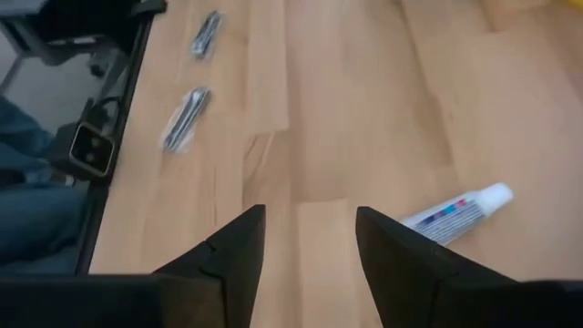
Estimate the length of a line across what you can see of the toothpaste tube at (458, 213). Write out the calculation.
Real span ≈ 2.3 cm
Opposite edges: (452, 199), (466, 230)
Span in the image = √((466 − 452)² + (230 − 199)²) = 34 px
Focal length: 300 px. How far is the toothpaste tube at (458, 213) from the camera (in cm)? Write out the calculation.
Distance = focal length × real span ÷ span in the image = 300 × 2.3 ÷ 34 = 20.3 cm
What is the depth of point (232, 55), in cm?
35.8
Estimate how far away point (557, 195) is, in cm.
21.9
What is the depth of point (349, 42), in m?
0.328
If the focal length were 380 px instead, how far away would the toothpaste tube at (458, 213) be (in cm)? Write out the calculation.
Distance = focal length × real span ÷ span in the image = 380 × 2.3 ÷ 34 = 25.7 cm
